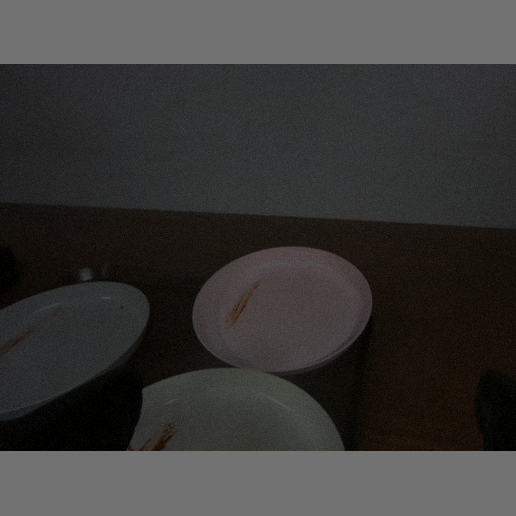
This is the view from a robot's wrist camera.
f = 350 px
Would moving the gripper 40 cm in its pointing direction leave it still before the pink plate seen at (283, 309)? No.
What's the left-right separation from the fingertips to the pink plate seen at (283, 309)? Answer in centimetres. 2.9 cm to the left, approximately.
